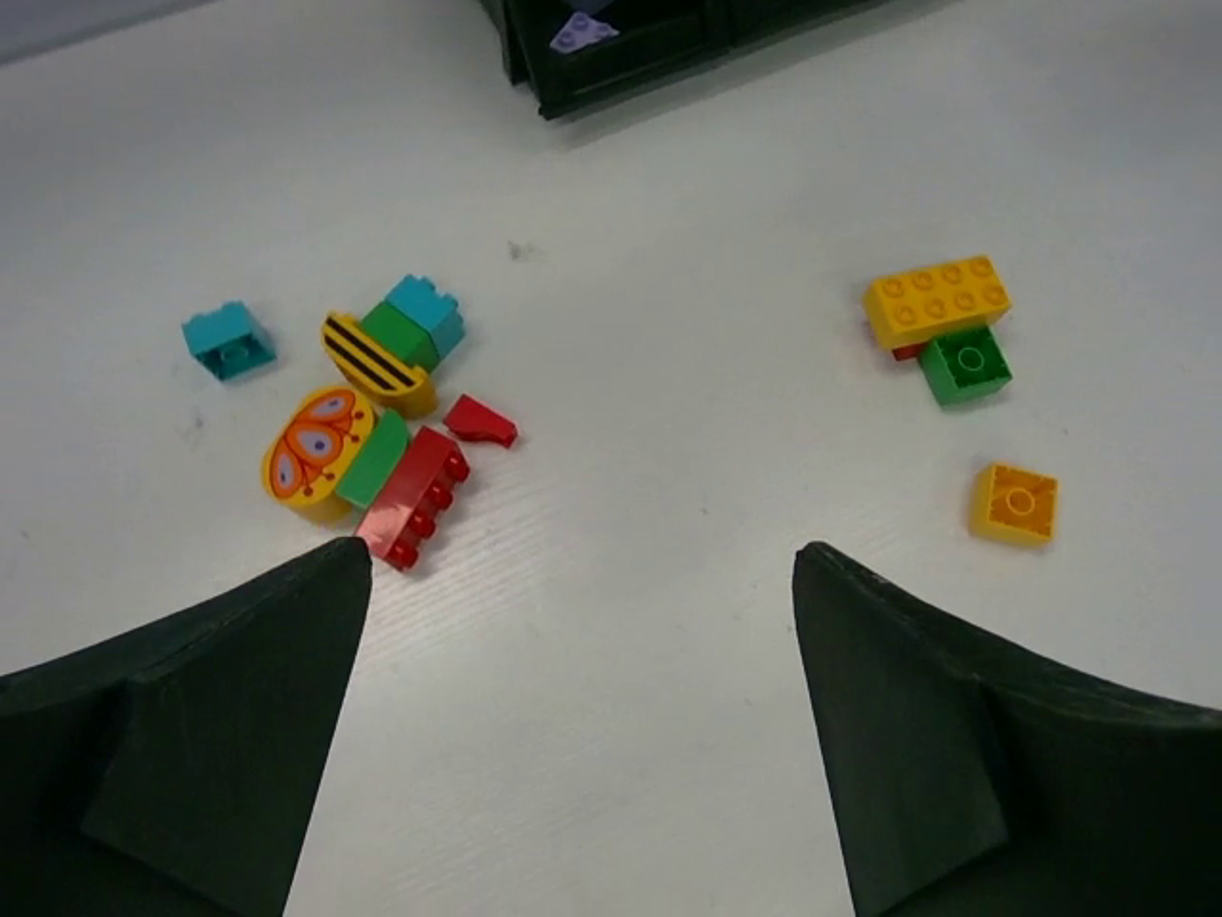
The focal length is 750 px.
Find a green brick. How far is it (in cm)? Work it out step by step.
Location: (965, 367)
Endpoints: (928, 381), (999, 350)
Size in pixels = sqrt((999 - 928)^2 + (381 - 350)^2) = 77 px
Real size: about 3.8 cm
Depth = focal length * real size / size in pixels = 750 * 3.8 / 77 = 37.0 cm
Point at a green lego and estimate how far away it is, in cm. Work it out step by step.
Location: (375, 463)
Endpoints: (349, 502), (402, 420)
Size in pixels = sqrt((402 - 349)^2 + (502 - 420)^2) = 98 px
Real size: about 4.4 cm
Depth = focal length * real size / size in pixels = 750 * 4.4 / 98 = 33.7 cm
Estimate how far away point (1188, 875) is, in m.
0.053
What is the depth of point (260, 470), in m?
0.373
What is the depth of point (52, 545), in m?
0.360
